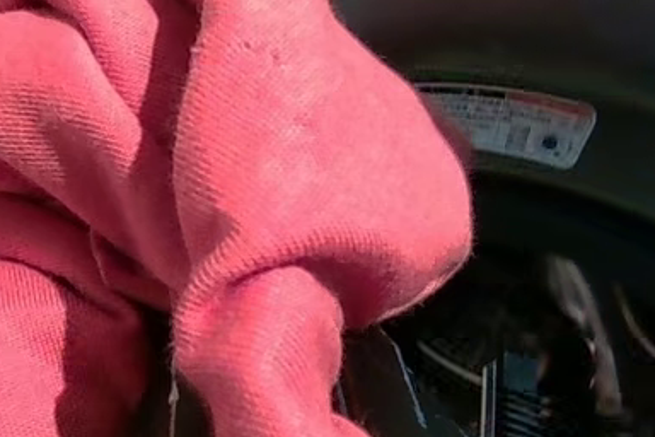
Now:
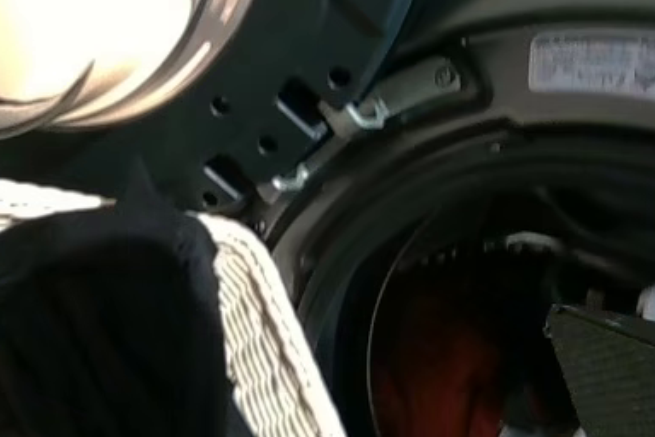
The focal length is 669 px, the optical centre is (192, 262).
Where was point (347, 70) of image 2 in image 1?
hidden
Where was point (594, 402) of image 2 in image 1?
on the gripper
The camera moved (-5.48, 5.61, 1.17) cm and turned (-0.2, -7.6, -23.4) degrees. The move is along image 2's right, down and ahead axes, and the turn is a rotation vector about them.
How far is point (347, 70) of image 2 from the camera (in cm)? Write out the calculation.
Same point in image 1: hidden, so can't triangulate
Estimated depth ~ 29.9 cm
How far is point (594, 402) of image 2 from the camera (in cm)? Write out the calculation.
Same point in image 1: it moves with the camera, so can't triangulate
Estimated depth ~ 9.8 cm
